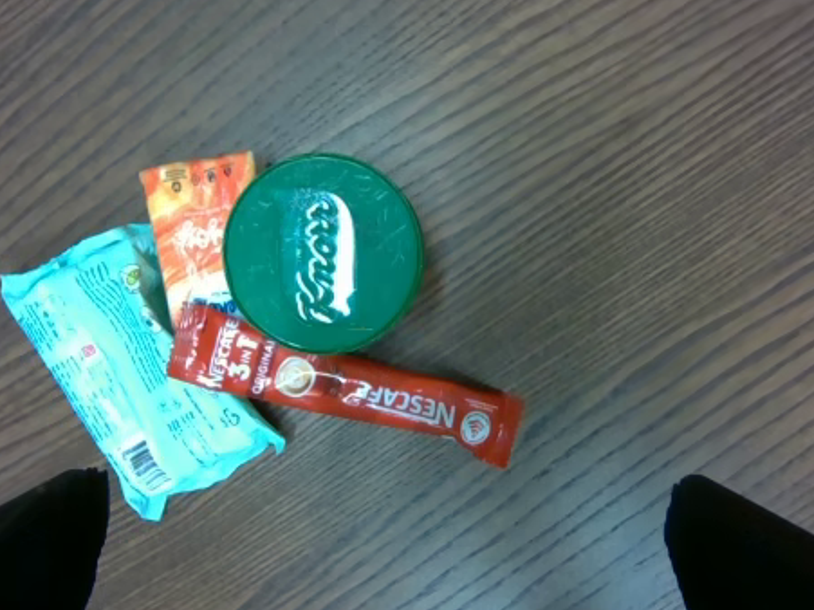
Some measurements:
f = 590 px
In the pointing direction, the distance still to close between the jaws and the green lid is 0.108 m.
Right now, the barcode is 0.208 m from the gripper tips.
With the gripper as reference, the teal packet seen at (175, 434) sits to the left.
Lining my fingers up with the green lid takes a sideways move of 0.022 m left.
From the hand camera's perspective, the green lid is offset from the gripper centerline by 0.007 m up.
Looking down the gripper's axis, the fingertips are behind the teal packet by 0.137 m.
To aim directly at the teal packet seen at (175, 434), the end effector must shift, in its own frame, down.
